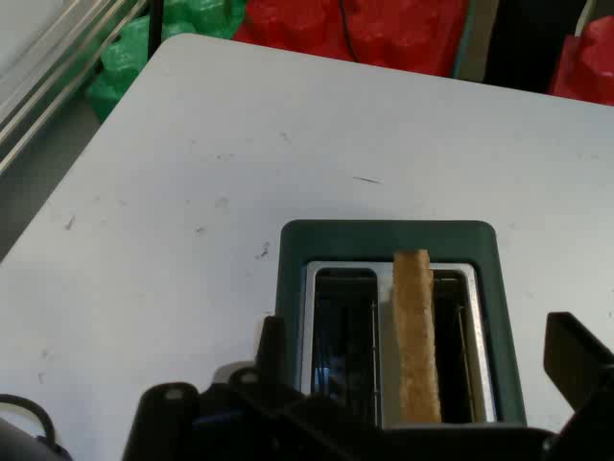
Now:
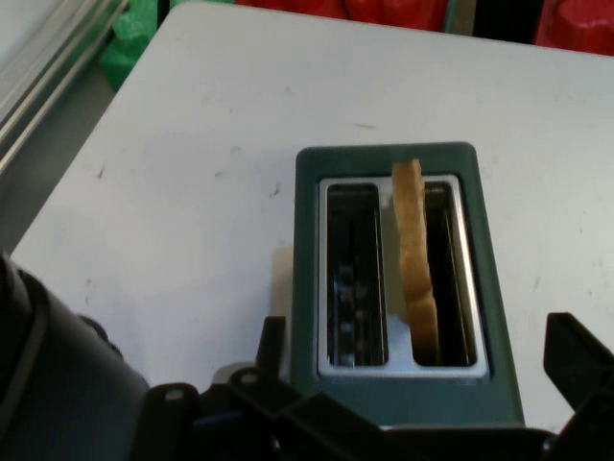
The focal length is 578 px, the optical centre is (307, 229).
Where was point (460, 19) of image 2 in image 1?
[471, 60]
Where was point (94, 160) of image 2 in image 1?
[63, 208]
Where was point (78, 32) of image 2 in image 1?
[61, 63]
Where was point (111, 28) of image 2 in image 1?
[99, 59]
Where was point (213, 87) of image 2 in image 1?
[201, 130]
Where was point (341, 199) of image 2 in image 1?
[332, 284]
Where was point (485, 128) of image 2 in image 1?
[501, 187]
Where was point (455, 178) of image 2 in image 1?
[469, 267]
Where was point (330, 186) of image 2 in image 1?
[319, 270]
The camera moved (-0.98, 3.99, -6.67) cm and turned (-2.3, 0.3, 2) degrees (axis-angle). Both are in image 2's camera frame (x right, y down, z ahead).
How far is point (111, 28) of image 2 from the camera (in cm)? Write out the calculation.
Same point in image 1: (99, 59)
Lens distortion: small
Corrected for the turn = (99, 59) rotated by (2.3, -0.3, -2) degrees = (87, 41)
Disparity in x = 87 - 111 = -24 px
Pixels from centre = 87 - 307 = -220 px
Depth = (focal length * move right - pixels from centre * move ahead) / disparity = (578 * (-0.98) - (-220) * (-6.67)) / (-24) = (-566.44 - 1467.4) / (-24) = -2033.84 / (-24) = 84.7 cm
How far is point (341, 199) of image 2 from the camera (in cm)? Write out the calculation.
Same point in image 1: (332, 284)
Lens distortion: small
Corrected for the turn = (332, 284) rotated by (2.3, -0.3, -2) degrees = (330, 260)
Disparity in y = 260 - 199 = 61 px
Pixels from centre = 260 - 229 = 31 px
Depth = (focal length * move down - pixels from centre * move ahead) / disparity = (578 * 3.99 - 31 * (-6.67)) / 61 = (2306.22 - (-206.77)) / 61 = 2512.99 / 61 = 41.2 cm
